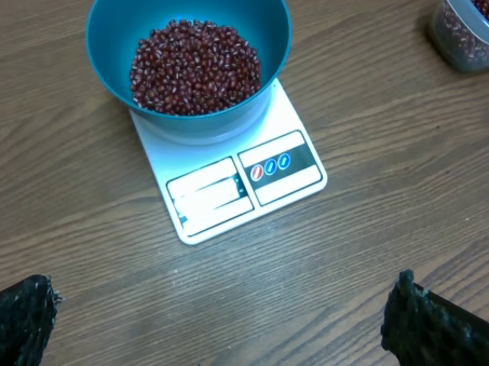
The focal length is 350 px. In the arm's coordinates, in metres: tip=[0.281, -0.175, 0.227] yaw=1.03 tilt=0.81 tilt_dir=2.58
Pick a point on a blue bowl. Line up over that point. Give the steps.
Blue bowl: at (240, 2)
Going straight down, the gripper lands at: (216, 301)
Offset right in the image: about 0.017 m
Offset up in the image: about 0.267 m
Image right, in the arm's axes = (cos(yaw), sin(yaw)) = (cos(1.03), sin(1.03)) = (0.515, 0.857)
Image up, in the arm's axes = (-sin(yaw), cos(yaw)) = (-0.857, 0.515)
Move = offset right * image right + offset up * image up = 0.017 * (0.515, 0.857) + 0.267 * (-0.857, 0.515) = (-0.220, 0.152) m
Target = tip + move = (0.281, -0.175) + (-0.220, 0.152) = (0.061, -0.023) m
Distance to move = sqrt((-0.220)^2 + 0.152^2) = 0.267 m
Already lined up (within 0.02 m)? 0.267 >= 0.02, so no
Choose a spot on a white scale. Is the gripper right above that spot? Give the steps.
White scale: at (235, 172)
Going straight down, the gripper lands at: (216, 301)
Offset right in the image: about 0.016 m
Offset up in the image: about 0.115 m
Image right, in the arm's axes = (cos(yaw), sin(yaw)) = (cos(1.03), sin(1.03)) = (0.515, 0.857)
Image up, in the arm's axes = (-sin(yaw), cos(yaw)) = (-0.857, 0.515)
Move = offset right * image right + offset up * image up = 0.016 * (0.515, 0.857) + 0.115 * (-0.857, 0.515) = (-0.090, 0.073) m
Target = tip + move = (0.281, -0.175) + (-0.090, 0.073) = (0.191, -0.102) m
Distance to move = sqrt((-0.090)^2 + 0.073^2) = 0.116 m
Lined up (within 0.02 m)? 0.116 >= 0.02, so no
